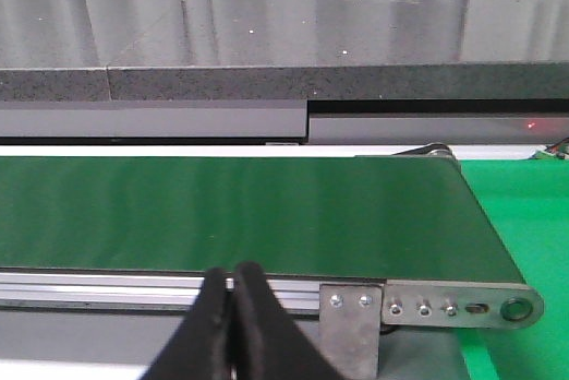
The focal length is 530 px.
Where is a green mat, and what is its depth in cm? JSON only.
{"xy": [525, 227], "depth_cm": 43.5}
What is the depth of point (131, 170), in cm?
41.9
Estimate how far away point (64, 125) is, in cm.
62.8
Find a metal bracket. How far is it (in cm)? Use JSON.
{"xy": [351, 325], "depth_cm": 29.8}
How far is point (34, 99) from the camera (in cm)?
60.4
